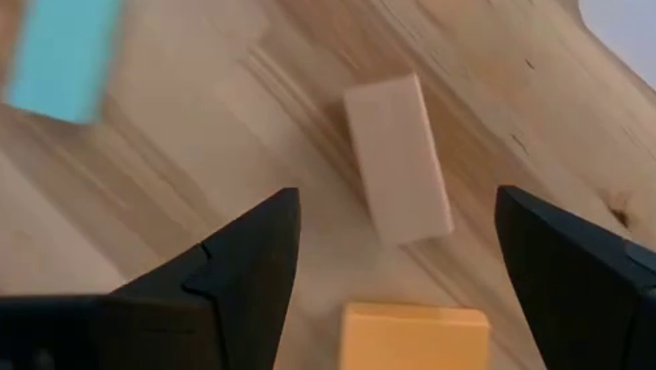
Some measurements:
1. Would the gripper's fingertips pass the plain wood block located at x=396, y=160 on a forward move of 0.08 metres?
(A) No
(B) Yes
(B)
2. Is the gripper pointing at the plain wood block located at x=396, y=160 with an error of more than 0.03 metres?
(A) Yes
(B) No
(B)
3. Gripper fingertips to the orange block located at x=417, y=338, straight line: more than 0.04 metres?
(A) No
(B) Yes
(B)
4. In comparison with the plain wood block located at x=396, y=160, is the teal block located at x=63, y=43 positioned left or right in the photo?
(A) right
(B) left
(B)
